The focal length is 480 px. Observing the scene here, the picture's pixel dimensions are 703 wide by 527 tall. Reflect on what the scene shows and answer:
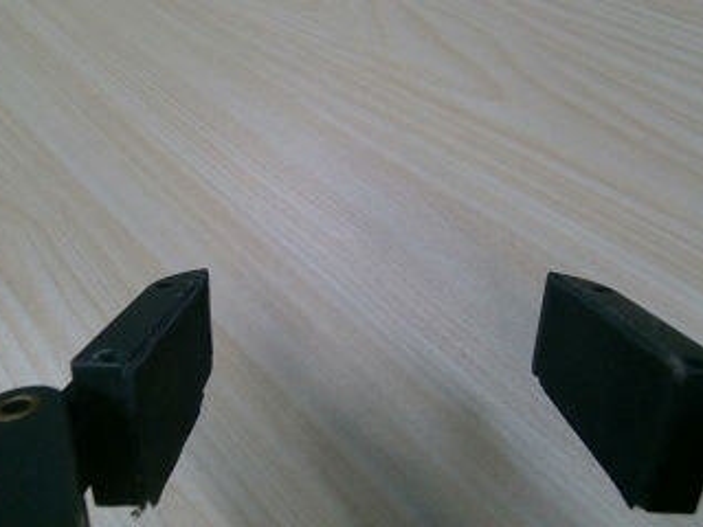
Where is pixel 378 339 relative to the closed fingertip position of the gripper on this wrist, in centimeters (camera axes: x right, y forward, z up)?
(0.5, 2.5, -1.5)

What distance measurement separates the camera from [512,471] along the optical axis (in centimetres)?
12.0

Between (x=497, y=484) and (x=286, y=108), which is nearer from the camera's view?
(x=497, y=484)

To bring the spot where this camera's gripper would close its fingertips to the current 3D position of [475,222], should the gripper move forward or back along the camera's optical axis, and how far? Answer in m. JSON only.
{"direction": "forward", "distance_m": 0.043}

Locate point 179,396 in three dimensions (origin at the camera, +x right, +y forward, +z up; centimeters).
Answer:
(-2.9, 7.8, -2.2)

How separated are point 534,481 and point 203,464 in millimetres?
83

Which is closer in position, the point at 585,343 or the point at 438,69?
the point at 585,343

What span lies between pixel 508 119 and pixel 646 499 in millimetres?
138

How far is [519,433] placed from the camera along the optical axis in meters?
0.124

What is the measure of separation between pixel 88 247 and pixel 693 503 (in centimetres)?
16.6

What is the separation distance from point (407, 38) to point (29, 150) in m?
0.158

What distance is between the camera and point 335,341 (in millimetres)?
138

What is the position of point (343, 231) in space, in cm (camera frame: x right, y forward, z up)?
(-0.3, 15.5, 1.0)

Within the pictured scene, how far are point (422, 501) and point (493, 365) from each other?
0.040 metres

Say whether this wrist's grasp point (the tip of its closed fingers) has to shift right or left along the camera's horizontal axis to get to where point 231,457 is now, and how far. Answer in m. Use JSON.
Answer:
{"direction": "left", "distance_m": 0.034}

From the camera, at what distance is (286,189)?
165 mm

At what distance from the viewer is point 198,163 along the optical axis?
0.172 m

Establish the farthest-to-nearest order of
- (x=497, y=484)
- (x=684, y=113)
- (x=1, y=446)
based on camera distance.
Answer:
(x=684, y=113)
(x=497, y=484)
(x=1, y=446)

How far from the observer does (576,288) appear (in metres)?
0.088

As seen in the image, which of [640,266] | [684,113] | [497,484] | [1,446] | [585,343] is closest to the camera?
[1,446]

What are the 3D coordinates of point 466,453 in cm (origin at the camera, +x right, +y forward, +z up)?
(2.9, 12.2, -4.8)

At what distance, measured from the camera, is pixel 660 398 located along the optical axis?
0.221ft

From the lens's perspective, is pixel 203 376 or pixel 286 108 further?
pixel 286 108

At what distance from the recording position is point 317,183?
165 millimetres

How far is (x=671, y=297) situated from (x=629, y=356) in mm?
84

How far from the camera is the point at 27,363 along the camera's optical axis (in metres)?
0.137

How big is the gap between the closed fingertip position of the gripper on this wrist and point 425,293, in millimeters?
37
